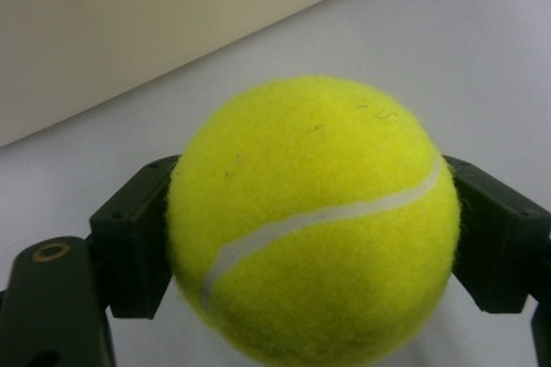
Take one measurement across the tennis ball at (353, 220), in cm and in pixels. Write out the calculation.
True size ≈ 6.5 cm
Opposite edges: (167, 220), (458, 220)
Size in the image = 458 − 167 = 291 px
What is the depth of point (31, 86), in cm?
9.0
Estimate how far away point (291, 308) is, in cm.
6.1
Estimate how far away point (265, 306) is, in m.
0.061
